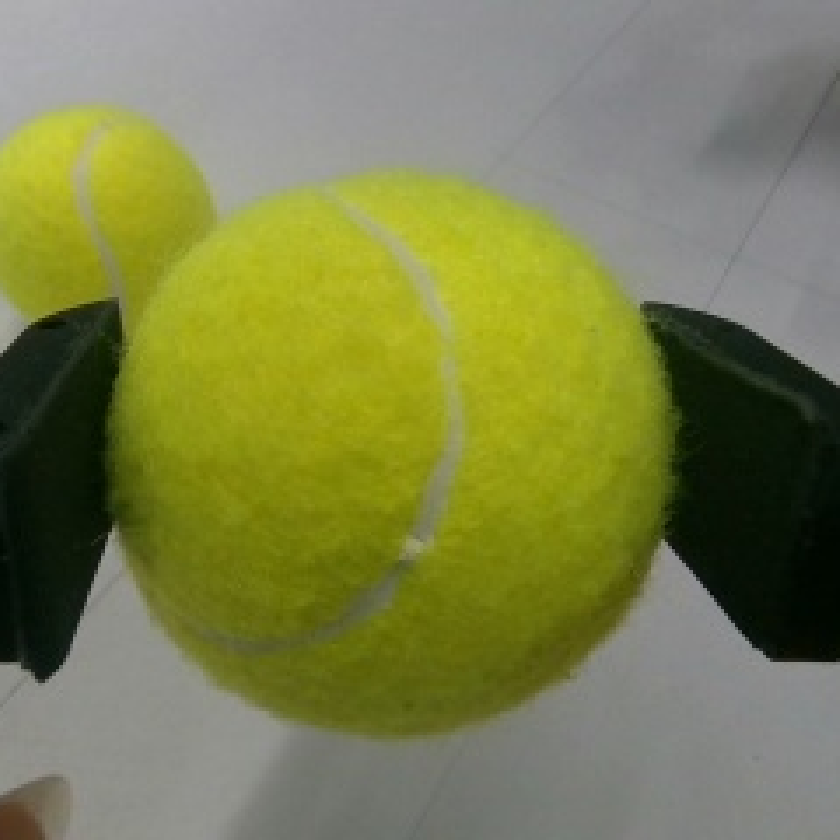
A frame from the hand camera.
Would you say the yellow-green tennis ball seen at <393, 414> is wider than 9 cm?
no

